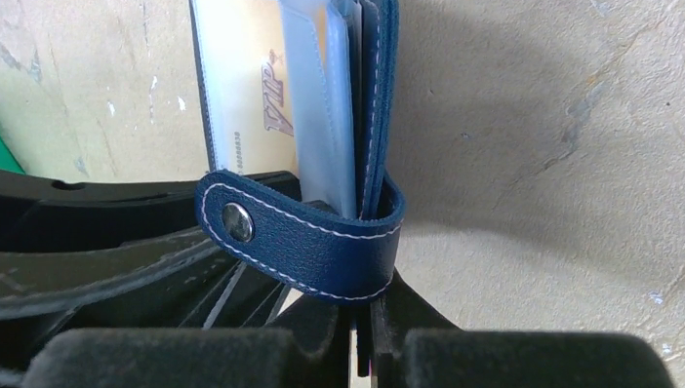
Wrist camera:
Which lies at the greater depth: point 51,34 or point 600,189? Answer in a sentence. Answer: Of point 51,34 and point 600,189, the one sitting further away is point 51,34.
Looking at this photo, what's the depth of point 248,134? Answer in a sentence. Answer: From the lens, point 248,134 is about 18.2 cm away.
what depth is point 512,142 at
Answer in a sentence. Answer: From where the picture was taken, point 512,142 is about 13.5 cm away.
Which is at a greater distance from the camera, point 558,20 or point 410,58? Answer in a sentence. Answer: Of point 558,20 and point 410,58, the one sitting further away is point 410,58.
